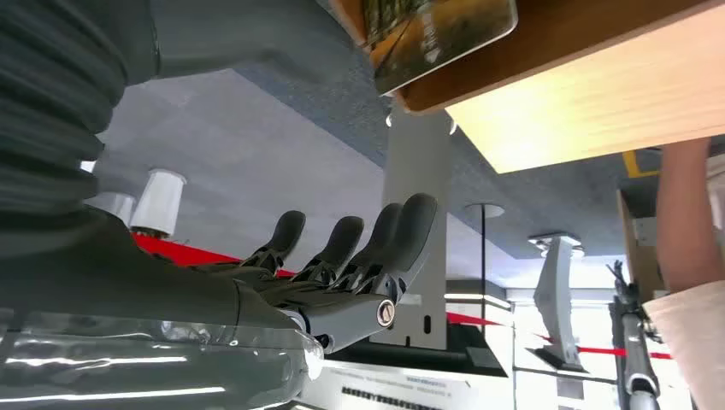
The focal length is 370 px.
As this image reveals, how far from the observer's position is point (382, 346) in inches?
27.18

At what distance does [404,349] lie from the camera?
26.79 inches

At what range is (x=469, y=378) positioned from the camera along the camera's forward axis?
606 mm

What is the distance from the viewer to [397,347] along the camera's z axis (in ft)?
2.251

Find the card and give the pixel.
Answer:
[440, 30]
